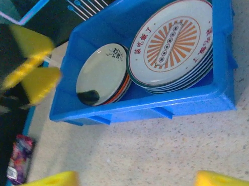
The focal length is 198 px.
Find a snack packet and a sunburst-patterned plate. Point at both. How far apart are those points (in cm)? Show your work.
Snack packet: at (19, 159), depth ≈ 60.3 cm
Sunburst-patterned plate: at (170, 41), depth ≈ 34.6 cm
Gap in the image plane ≈ 50.0 cm
Depth gap = 60.3 - 34.6 = 25.7 cm
Distance = √(gap in the image plane² + depth gap²) = √(50.0² + 25.7²) = 56.2 cm
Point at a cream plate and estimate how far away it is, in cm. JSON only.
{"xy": [100, 74], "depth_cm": 45.6}
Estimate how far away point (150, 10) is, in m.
0.389
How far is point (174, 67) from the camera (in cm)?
32.1
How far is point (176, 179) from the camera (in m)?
0.297
